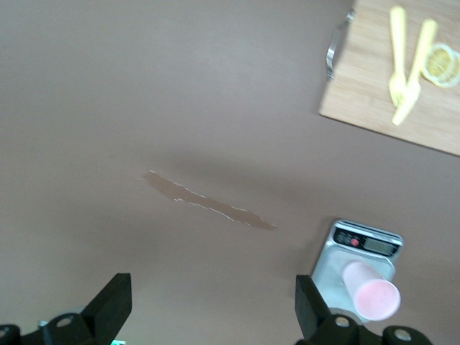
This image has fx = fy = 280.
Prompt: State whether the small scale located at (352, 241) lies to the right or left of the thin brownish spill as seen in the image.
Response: right

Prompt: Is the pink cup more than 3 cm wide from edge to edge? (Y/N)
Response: Y

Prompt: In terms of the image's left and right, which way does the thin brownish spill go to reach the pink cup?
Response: right

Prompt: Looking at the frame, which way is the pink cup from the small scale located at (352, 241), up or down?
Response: down

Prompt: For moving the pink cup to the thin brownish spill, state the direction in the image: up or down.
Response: up

